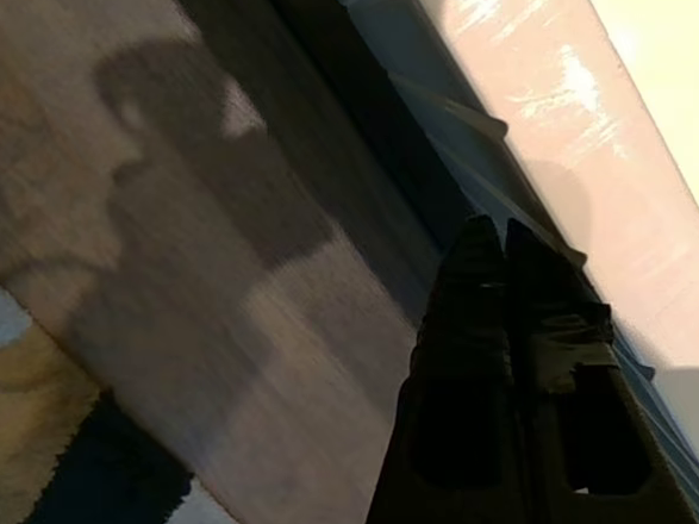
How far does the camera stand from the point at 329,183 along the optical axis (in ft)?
1.733

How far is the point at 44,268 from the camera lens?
0.529 m

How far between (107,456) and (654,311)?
511 millimetres

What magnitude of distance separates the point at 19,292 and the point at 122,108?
141 mm

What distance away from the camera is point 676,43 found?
21.3 centimetres

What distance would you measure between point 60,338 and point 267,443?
16.2 centimetres

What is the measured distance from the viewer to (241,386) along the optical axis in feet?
1.845

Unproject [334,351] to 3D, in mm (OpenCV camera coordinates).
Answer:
(-10, 66, 563)

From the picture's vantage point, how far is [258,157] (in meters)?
0.520

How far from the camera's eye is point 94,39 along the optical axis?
49.4 centimetres

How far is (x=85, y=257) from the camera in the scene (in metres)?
0.529

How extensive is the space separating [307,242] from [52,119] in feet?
0.579

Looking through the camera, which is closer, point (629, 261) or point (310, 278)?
point (629, 261)

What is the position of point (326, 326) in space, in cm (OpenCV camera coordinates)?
(-1.5, 4.7, 55.8)

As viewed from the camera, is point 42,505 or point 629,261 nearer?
point 629,261

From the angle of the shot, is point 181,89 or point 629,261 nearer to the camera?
point 629,261

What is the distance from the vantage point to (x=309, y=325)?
1.823ft
